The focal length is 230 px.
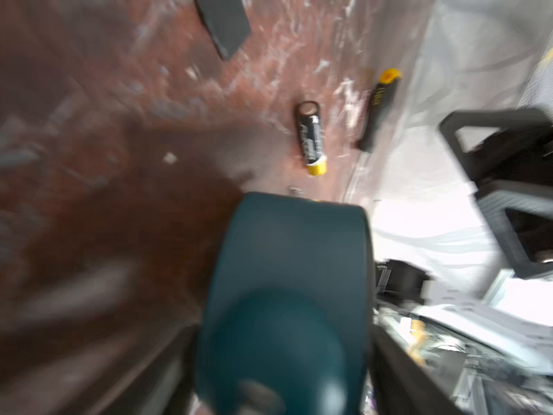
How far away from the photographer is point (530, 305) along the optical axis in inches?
23.83

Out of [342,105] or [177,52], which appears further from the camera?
[342,105]

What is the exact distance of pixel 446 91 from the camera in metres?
0.593

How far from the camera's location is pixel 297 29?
0.108 metres

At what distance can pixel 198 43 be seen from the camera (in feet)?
0.230

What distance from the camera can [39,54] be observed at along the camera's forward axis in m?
0.045

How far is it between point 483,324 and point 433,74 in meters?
0.554

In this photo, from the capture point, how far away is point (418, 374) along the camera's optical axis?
6.7 cm

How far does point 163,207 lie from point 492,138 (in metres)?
0.252

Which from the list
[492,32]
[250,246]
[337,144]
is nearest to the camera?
[250,246]

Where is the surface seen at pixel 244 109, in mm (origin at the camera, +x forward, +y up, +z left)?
(95, 37, 13)

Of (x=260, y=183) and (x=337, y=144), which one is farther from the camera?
(x=337, y=144)

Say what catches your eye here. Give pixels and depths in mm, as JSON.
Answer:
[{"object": "screwdriver", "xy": [377, 108], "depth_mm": 260}]

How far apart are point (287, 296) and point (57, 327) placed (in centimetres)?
6.3

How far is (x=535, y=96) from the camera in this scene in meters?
0.448

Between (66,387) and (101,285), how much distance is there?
3.0cm

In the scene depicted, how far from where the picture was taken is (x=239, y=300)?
79 mm

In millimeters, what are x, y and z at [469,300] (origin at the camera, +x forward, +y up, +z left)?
(403, -154, -341)
